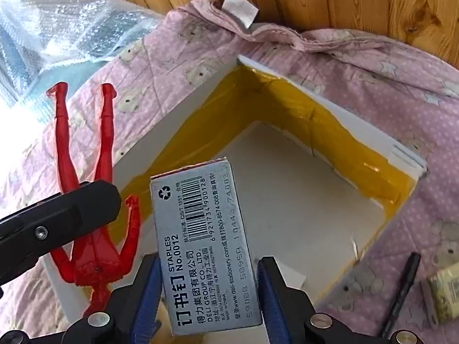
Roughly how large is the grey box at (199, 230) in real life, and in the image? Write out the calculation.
True span: about 6.9 cm
Endpoints: (189, 167), (217, 331)
Span in the image = sqrt((217 - 189)^2 + (331 - 167)^2) = 166 px
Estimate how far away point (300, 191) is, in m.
0.330
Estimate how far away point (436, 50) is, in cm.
26.2
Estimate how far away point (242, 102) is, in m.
0.347
